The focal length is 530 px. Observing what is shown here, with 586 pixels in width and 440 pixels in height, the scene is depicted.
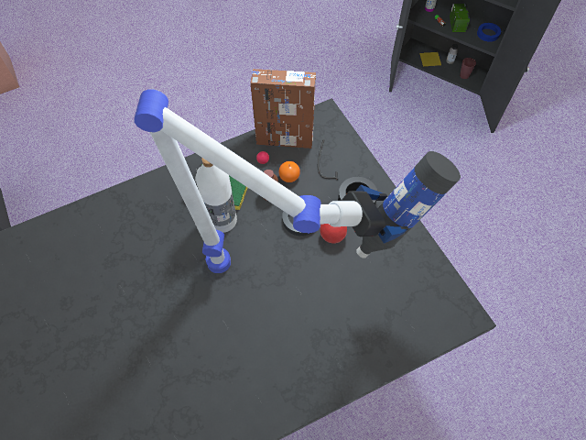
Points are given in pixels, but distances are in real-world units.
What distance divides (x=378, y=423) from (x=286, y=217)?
99.4cm

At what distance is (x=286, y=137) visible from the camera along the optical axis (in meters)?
1.701

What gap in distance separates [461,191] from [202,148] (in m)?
1.879

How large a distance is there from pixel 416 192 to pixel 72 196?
1.976 metres

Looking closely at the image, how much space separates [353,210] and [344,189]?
496 millimetres

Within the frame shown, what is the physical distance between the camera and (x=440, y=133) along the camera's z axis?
9.075ft

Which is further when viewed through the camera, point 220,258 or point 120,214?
point 120,214

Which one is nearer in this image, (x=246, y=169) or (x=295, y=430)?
(x=246, y=169)

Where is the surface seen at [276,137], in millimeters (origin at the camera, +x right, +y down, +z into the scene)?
(-55, -262, 1706)

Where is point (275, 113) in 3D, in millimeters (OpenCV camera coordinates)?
(-54, -321, 1603)

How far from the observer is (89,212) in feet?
5.320

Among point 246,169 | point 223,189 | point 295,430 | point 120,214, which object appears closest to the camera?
point 246,169

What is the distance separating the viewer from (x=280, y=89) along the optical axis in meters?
1.512

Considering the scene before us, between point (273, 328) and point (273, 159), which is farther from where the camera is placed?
point (273, 159)

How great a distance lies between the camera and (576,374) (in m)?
2.167

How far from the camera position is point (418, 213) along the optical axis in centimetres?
117.5

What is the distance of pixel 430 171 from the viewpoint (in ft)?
3.651

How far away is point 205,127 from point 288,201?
1.873 metres

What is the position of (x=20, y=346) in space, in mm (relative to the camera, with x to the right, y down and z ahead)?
(-739, 344, 1413)

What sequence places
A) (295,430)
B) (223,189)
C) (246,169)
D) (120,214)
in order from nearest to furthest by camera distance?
(246,169) < (295,430) < (223,189) < (120,214)

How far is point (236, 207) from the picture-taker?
161.1 centimetres

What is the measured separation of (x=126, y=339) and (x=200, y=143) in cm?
70.0

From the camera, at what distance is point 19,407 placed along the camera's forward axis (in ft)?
4.382
